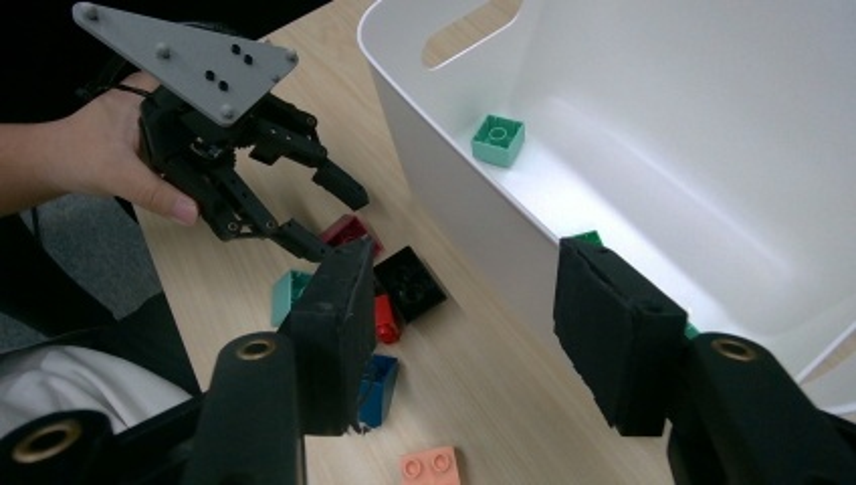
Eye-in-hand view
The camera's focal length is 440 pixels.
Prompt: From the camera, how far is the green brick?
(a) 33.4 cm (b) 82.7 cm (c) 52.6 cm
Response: a

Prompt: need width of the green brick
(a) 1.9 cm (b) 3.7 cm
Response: b

